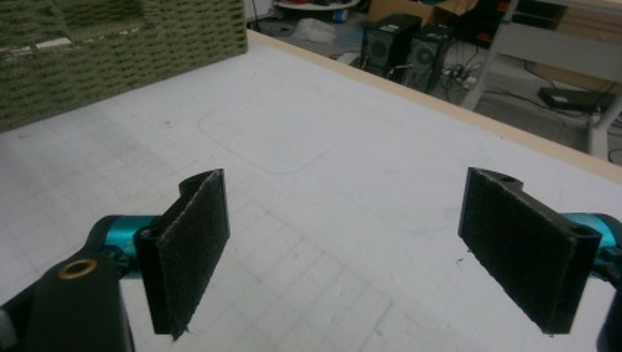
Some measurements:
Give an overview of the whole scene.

Two dark gripper fingers with teal parts are open above a white tabletop marked with faint grid lines. A green woven container sits at the upper left of the table. Beyond the table edge, the floor holds black computer-like boxes, cables and other clutter.

What's the length of the vector from pixel 436,192 to pixel 615,134? Use mm. Number only.

2007

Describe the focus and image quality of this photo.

Slightly soft and grainy, with muted colours.

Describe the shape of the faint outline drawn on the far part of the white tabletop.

It is a partial outline with straight lines joined by rounded corners, like an incomplete rounded rectangle.

Need to know if the basket seen at 110,44 is further from the camera than pixel 615,134.

no

